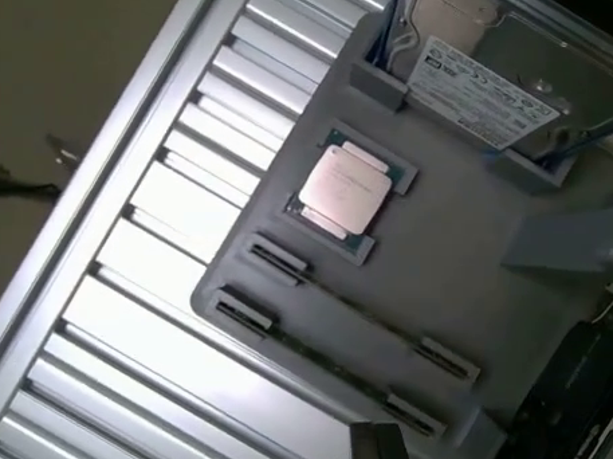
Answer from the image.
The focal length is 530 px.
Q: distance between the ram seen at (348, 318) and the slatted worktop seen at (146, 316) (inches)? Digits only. 4.8
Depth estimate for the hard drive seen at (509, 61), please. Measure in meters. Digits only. 0.196
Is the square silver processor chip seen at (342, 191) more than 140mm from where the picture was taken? yes
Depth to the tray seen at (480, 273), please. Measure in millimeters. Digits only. 303
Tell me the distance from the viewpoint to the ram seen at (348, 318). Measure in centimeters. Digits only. 30.4
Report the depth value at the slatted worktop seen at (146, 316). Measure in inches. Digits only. 12.6
